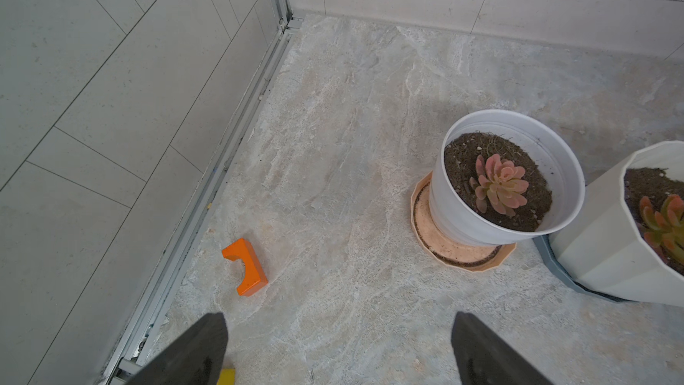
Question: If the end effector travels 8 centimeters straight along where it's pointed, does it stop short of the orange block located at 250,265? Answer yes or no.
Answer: Yes.

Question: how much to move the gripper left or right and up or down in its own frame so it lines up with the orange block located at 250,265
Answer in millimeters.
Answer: Left 107 millimeters; down 143 millimeters.

